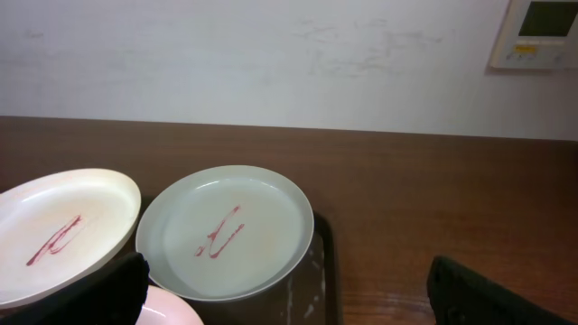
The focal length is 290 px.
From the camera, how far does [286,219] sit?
0.35 m

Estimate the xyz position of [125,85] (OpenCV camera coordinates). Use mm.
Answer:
(-335, -158, 605)

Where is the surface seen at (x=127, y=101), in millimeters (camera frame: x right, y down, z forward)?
(-339, -128, 623)

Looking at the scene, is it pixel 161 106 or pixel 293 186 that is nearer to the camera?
pixel 293 186

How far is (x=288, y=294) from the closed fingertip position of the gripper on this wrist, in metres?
0.20

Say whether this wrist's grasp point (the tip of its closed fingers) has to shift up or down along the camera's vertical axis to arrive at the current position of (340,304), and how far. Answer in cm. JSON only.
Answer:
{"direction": "down", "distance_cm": 9.4}

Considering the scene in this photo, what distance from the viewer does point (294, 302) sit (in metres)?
0.27

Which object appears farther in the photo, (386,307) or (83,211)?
(83,211)

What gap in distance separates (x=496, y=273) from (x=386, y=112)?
1.220 feet

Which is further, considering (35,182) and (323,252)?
(35,182)

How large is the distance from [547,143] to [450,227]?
1.354 ft

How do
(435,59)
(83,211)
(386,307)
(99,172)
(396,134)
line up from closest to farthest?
1. (386,307)
2. (83,211)
3. (99,172)
4. (435,59)
5. (396,134)

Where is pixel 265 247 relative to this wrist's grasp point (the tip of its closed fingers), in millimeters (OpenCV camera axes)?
(-22, 59, 223)

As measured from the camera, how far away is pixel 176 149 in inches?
20.93

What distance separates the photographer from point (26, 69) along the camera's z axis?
1.970 ft

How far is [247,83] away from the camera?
1.940ft

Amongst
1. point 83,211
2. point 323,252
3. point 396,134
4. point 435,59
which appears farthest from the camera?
point 396,134

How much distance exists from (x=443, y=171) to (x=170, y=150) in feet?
1.55

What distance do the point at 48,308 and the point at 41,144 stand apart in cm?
62.6

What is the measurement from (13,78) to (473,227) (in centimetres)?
88.4

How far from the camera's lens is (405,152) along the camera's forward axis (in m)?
0.54

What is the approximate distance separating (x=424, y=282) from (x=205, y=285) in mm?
217

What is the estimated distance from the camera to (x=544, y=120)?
586 mm

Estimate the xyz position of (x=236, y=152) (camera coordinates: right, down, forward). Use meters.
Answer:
(-0.090, -0.017, 0.526)

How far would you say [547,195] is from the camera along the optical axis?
429 millimetres

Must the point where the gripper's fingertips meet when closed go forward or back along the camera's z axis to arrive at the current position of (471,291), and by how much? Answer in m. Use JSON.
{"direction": "back", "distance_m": 0.022}

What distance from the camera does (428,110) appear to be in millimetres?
596
